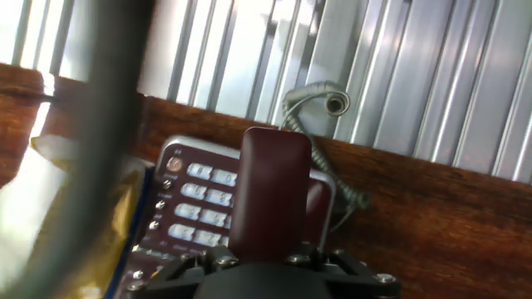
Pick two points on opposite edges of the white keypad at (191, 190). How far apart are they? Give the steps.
Actual size ≈ 2.2 cm
Opposite edges: (181, 188), (205, 193)
Size in the image = √((205 - 181)² + (193 - 188)²) = 25 px
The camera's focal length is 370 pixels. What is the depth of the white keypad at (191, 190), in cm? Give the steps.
Depth = focal length × actual size / size in the image = 370 × 2.2 / 25 = 32.6 cm
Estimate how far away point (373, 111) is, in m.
0.362
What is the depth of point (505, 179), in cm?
35.7
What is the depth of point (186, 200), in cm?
33.6
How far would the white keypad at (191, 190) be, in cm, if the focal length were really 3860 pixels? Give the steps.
Depth = focal length × actual size / size in the image = 3860 × 2.2 / 25 = 339.7 cm
